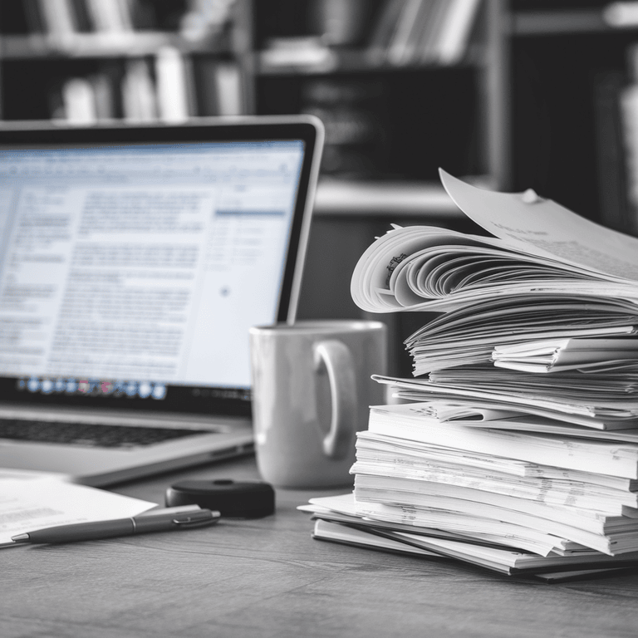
<question>How far is the coffee mug @ (313, 398) to the black object on desk @ (224, 497)? Write numbers in words.</question>
<answer>ten centimetres</answer>
<question>I'd like to know the width of the coffee mug @ (313, 398). Write numbers in words.</question>
<answer>eight centimetres</answer>
<question>I'd like the real length of the black object on desk, please. Write numbers in words.</question>
<answer>seven centimetres</answer>
<question>Is the pen @ (121, 526)'s width under 2 centimetres? (Y/N)</question>
<answer>Y</answer>
<question>Find the depth of the coffee mug @ (313, 398). Write numbers in words.</question>
<answer>one hundred centimetres</answer>
<question>Let me know the depth of the black object on desk. Write numbers in words.</question>
<answer>ninety-four centimetres</answer>
